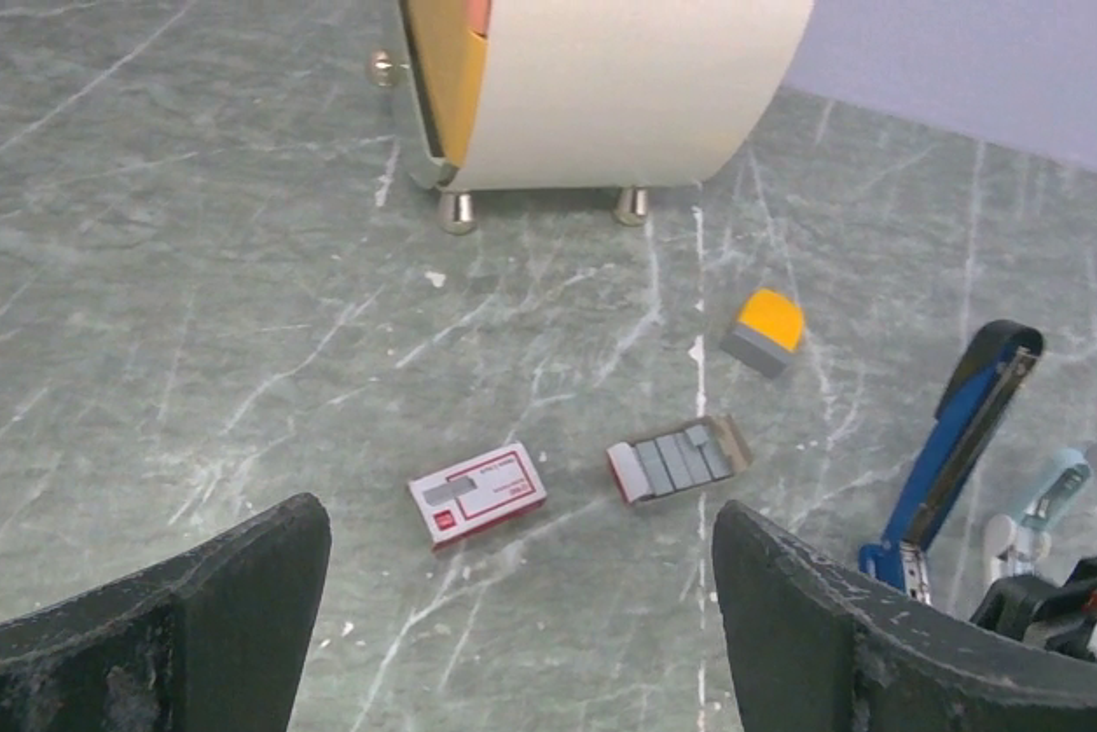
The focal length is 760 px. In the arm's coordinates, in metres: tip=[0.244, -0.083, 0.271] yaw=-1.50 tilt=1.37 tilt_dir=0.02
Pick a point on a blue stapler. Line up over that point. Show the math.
Blue stapler: pixel (1005, 348)
Going straight down, the gripper lands at: (405, 690)
Error right in the picture ≈ 0.280 m
Error up in the picture ≈ 0.162 m
Picture right, in the arm's axes = (cos(yaw), sin(yaw)) = (cos(-1.50), sin(-1.50)) = (0.071, -0.997)
Picture up, in the arm's axes = (-sin(yaw), cos(yaw)) = (0.997, 0.071)
Move = error right × picture right + error up × picture up = 0.280 × (0.071, -0.997) + 0.162 × (0.997, 0.071) = (0.181, -0.268) m
New position = tip + move = (0.244, -0.083) + (0.181, -0.268) = (0.425, -0.351) m
Distance to move = √(0.181² + (-0.268)²) = 0.323 m
Lined up before the move (within 0.02 m)? 0.323 ≥ 0.02, so no
